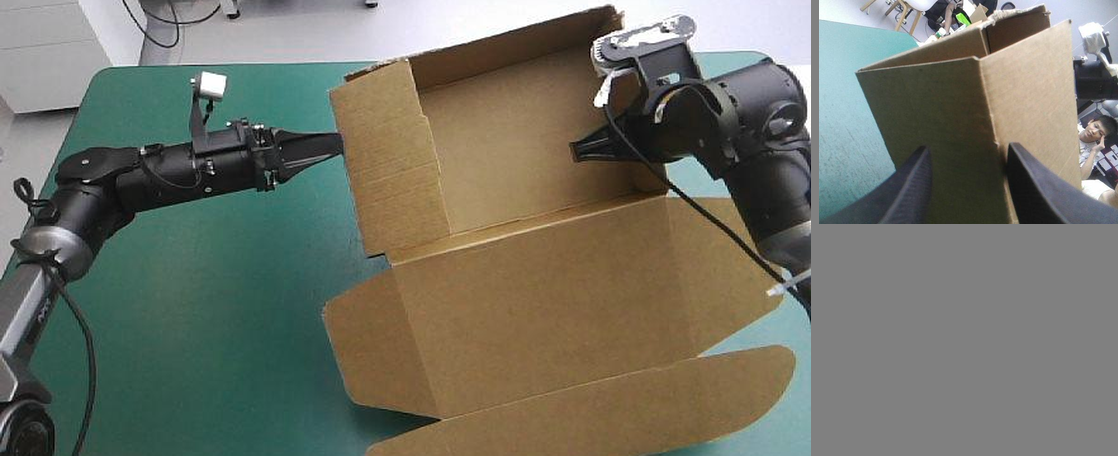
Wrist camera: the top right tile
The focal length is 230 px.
**Operator question: how far should I jog the arm left/right and up/down to center on the brown box seen at [959, 93]? Reply in plain English.**
The gripper is lined up with the brown box seen at [959, 93] once it moves 0.005 metres left and 0.034 metres up.

**From the camera, how far is the brown box seen at [959, 93]? Reply in plain English.**
The z-distance from the camera to the brown box seen at [959, 93] is 0.115 metres.

